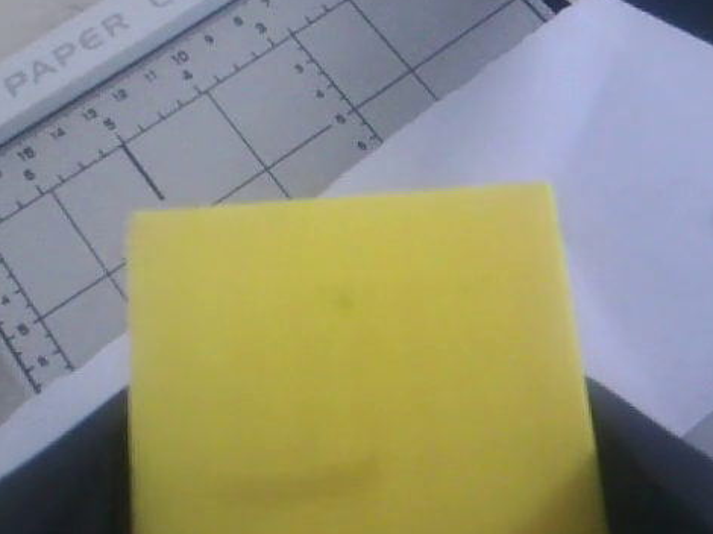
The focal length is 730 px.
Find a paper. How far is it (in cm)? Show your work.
Location: (367, 489)
Endpoints: (131, 448), (587, 415)
Size in pixels = √((587 − 131)² + (448 − 415)²) = 457 px
Physical size ≈ 6.3 cm
Distance from the camera = focal length × physical size / size in pixels = 730 × 6.3 / 457 = 10.1 cm
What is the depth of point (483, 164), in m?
0.20
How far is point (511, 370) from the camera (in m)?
0.10
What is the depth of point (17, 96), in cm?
20.1
